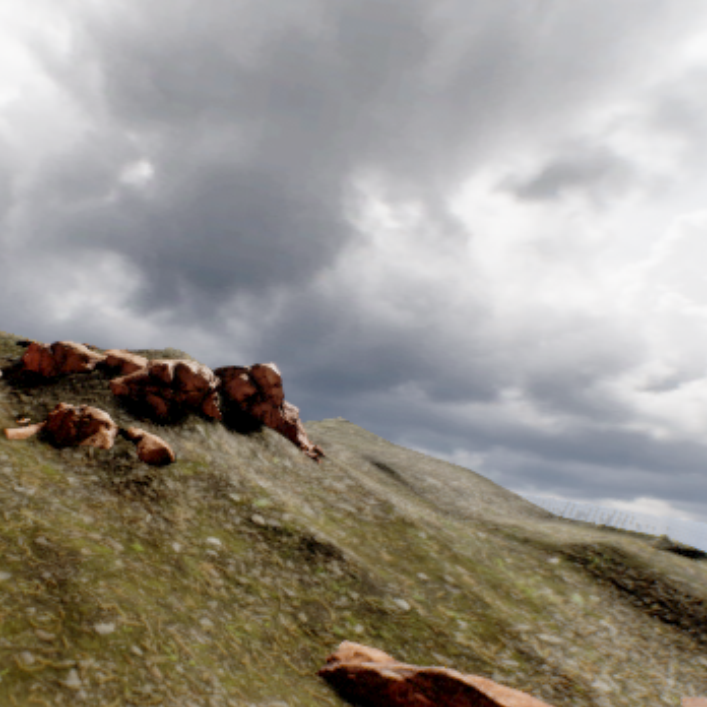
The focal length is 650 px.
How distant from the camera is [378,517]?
6352cm

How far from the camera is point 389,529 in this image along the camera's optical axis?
61.6 metres

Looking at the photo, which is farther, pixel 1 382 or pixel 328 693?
pixel 1 382

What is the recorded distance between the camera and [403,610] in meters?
47.4

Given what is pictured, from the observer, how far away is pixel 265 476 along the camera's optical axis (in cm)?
6123

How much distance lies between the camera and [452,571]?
5747 cm

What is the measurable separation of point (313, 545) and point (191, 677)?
20106 mm

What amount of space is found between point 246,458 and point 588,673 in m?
33.1

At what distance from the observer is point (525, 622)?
52.6 m

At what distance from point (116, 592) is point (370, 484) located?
134 feet

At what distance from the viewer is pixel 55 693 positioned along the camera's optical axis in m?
26.9

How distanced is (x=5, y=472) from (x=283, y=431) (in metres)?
34.5

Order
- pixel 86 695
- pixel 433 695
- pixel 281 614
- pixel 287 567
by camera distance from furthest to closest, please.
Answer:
pixel 287 567 → pixel 281 614 → pixel 433 695 → pixel 86 695

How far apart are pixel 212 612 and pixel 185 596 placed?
1980mm

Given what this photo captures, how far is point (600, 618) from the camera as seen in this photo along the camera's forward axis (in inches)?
2315

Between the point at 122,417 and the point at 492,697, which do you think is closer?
the point at 492,697

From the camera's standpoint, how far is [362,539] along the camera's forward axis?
2247 inches

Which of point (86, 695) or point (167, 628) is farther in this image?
point (167, 628)

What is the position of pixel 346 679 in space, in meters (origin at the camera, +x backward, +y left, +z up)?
(-37.23, 0.61, -19.12)

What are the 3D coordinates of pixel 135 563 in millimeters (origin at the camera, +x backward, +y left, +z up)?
(-39789, 14323, -13850)

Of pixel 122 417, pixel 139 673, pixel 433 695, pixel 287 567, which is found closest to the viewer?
pixel 139 673

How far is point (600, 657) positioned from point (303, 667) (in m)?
26.0

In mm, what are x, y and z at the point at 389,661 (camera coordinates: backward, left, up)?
(-39686, -1915, -19000)
